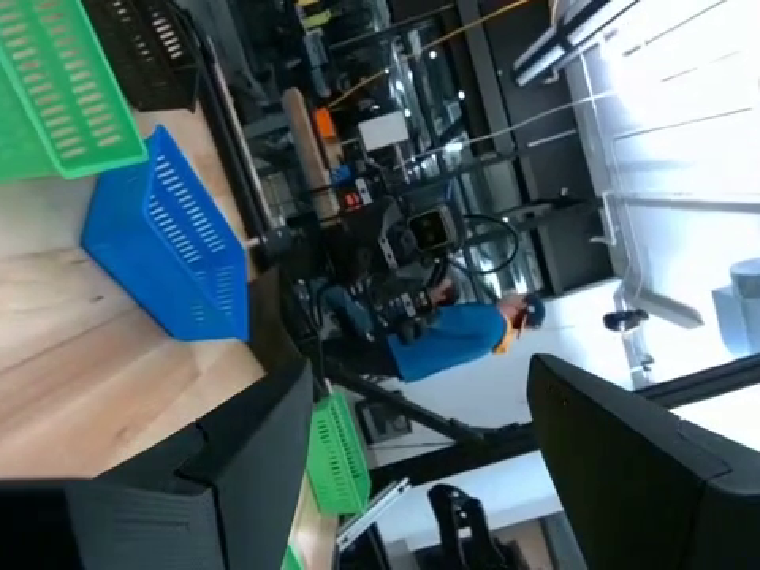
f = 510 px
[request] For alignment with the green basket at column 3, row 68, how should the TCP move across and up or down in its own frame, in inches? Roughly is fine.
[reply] left by 7 / up by 3
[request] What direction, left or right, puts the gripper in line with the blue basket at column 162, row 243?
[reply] left
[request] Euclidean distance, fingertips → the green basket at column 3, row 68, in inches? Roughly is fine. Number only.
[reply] 10
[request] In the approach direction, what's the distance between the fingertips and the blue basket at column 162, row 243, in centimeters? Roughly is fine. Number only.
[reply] 24
